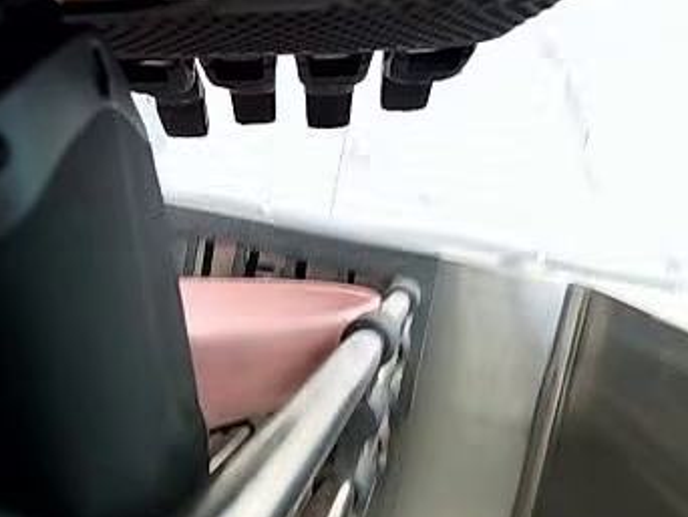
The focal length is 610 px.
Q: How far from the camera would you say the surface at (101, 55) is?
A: 6.1 cm
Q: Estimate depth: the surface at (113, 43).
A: 7.1 cm
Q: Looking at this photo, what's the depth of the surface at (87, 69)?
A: 5.8 cm
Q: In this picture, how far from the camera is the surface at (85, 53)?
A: 5.7 cm
